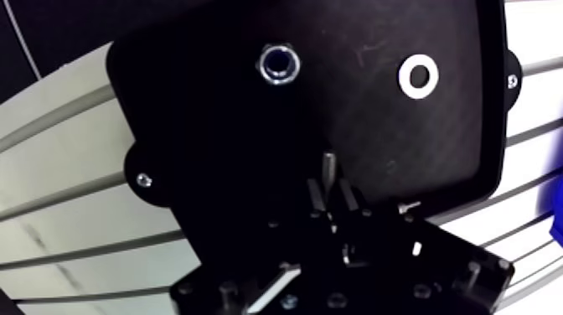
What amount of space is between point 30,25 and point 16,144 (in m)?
0.081

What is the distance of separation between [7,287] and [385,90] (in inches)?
14.94

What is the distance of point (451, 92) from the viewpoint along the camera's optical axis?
15.6 centimetres

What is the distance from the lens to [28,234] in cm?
19.8

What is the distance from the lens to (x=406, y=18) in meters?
0.137

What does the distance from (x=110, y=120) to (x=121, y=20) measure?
0.181 ft

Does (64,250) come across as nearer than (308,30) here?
No

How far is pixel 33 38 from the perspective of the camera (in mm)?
132

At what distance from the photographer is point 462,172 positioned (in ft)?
0.593

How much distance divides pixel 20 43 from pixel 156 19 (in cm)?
8.7

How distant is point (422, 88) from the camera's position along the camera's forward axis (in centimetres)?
15.3

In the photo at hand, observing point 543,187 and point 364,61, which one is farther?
point 543,187

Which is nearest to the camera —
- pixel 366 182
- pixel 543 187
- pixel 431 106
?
pixel 431 106

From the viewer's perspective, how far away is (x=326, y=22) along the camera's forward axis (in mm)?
138

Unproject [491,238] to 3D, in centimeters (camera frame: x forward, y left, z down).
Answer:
(22.2, -19.0, 6.6)

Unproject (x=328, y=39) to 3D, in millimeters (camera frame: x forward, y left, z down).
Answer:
(142, -28, -57)

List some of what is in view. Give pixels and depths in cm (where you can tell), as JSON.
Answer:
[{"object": "tiny shiny pin", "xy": [405, 207]}, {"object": "flat pale washer", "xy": [418, 76], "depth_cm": 15.1}, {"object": "shiny nut", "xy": [276, 63], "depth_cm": 14.2}]

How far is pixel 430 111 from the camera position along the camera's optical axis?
16.1 centimetres
